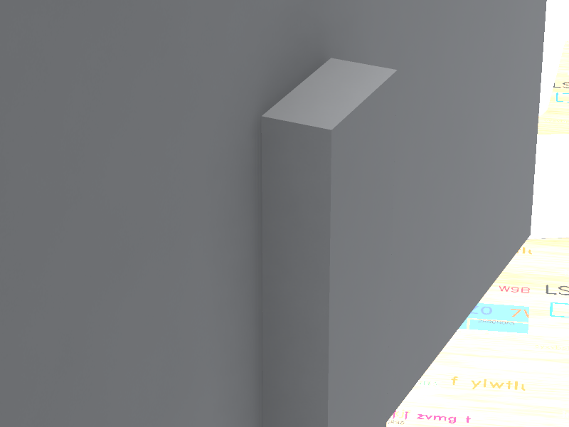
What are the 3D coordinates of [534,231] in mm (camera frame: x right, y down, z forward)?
(152, 11, 1111)

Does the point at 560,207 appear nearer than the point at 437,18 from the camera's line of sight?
No

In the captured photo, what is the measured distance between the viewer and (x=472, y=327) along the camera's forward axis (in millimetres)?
1022

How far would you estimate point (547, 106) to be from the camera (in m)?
1.284

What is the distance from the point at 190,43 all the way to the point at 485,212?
1.107 ft

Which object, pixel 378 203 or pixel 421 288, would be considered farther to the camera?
pixel 421 288

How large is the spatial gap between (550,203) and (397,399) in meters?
0.346

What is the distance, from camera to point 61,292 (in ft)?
1.640

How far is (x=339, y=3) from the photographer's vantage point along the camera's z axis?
0.639 m

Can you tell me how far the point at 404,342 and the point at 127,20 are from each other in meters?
0.312

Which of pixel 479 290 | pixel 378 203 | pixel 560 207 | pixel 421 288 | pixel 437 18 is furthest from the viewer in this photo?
pixel 560 207

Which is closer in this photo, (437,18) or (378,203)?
(378,203)

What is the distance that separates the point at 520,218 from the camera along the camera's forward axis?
90.9 cm

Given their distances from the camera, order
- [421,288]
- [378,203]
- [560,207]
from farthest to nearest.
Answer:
[560,207], [421,288], [378,203]

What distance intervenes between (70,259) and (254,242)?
12.3 centimetres

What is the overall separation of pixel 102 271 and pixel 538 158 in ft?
2.182

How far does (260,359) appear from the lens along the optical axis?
63.9 centimetres

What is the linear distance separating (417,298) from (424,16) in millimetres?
130

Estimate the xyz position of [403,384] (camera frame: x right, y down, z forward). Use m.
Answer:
(0.052, 0.074, 0.791)

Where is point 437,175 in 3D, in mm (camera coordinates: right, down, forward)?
(65, -16, 777)

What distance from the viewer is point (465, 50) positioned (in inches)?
30.60

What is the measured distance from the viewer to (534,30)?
86.6cm

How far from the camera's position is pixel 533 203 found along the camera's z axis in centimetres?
110.2
